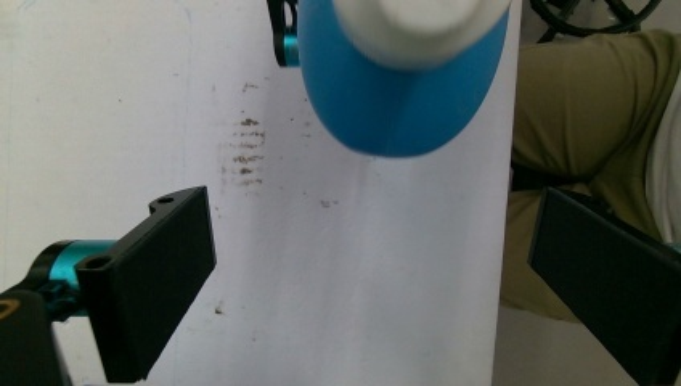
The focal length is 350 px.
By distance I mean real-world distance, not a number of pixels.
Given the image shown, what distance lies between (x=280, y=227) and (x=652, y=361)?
28.3 cm

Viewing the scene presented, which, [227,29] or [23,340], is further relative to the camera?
[227,29]

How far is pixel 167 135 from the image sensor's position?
0.330 m

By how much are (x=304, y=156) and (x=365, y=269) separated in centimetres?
11.7

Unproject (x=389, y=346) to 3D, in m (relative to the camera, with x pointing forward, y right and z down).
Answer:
(0.319, 0.045, 0.141)

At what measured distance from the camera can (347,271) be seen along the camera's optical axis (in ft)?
1.050

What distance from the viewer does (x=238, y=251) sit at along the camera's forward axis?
1.070 feet

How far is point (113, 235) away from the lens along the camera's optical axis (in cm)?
33.4

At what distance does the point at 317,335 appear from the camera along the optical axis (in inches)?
12.69

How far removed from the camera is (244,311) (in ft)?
1.071

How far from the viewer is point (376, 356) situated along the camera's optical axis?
1.048 ft

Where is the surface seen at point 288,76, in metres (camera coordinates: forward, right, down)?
(0.322, -0.049, -0.108)

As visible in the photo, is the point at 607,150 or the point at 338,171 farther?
the point at 607,150

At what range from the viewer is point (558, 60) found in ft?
1.406

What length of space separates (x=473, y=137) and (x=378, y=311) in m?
0.179

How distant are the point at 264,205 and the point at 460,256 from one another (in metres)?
0.185

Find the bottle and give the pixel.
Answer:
(394, 105)
